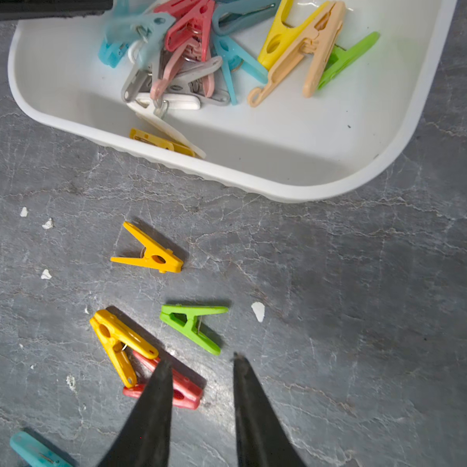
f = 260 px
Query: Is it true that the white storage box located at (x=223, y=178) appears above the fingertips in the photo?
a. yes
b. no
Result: a
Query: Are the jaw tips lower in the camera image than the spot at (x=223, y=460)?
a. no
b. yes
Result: a
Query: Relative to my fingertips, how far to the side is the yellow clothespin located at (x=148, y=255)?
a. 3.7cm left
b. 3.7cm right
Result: a
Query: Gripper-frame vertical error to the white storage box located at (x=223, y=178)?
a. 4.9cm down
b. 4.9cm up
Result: b
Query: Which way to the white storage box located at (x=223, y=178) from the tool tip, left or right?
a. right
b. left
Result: a
